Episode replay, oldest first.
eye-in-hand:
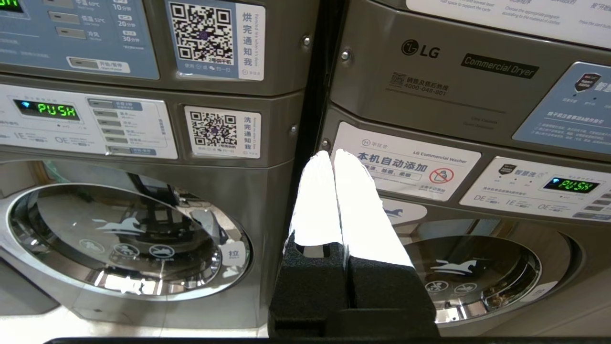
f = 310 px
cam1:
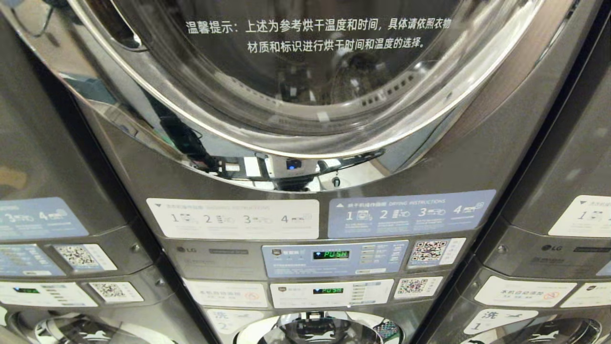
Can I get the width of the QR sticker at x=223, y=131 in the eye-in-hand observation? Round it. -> 10 cm, roughly.
